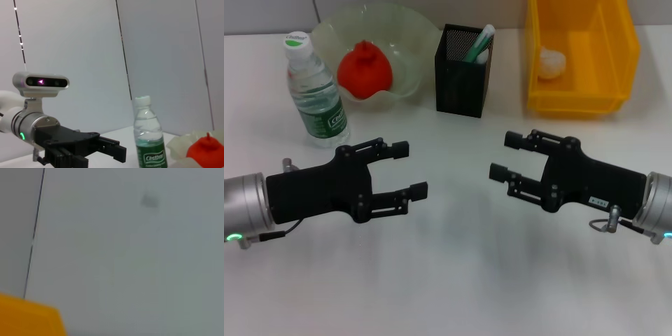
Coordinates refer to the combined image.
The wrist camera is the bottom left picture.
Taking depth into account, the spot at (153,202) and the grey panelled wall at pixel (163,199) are 18 millimetres apart.
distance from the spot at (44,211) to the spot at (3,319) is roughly 380 millimetres
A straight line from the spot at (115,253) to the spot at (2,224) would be 203 millimetres long.
